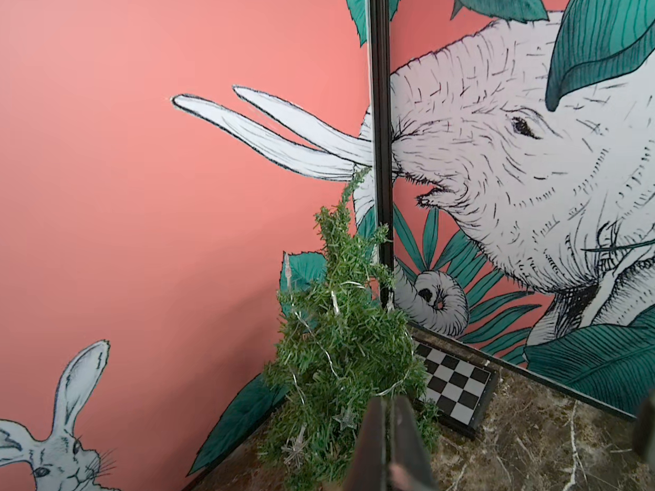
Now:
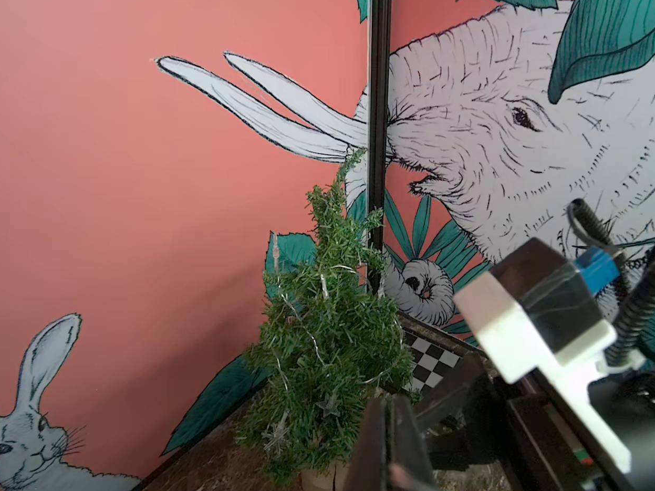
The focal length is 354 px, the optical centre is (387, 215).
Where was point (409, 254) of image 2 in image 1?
[421, 266]
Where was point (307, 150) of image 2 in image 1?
[315, 171]
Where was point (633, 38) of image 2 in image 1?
[624, 43]
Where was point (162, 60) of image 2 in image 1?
[176, 98]
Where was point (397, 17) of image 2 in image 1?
[395, 38]
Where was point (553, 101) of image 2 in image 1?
[551, 108]
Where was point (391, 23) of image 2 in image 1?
[390, 45]
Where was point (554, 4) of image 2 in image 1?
[545, 17]
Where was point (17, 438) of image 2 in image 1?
[54, 461]
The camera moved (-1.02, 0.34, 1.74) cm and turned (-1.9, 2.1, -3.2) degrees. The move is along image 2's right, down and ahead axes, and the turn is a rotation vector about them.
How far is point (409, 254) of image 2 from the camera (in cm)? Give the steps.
Same point in image 1: (421, 266)
Lens distortion: small
Corrected for the turn = (421, 266) rotated by (1.9, -2.1, 3.2) degrees = (405, 255)
Shift in x = 405 - 409 = -4 px, too small to triangulate
Depth ≈ 89.6 cm
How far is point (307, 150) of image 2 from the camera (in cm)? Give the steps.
Same point in image 1: (315, 171)
Lens distortion: small
Corrected for the turn = (315, 171) rotated by (1.9, -2.1, 3.2) degrees = (304, 154)
Shift in y = 154 - 150 = 4 px, too small to triangulate
Depth ≈ 69.1 cm
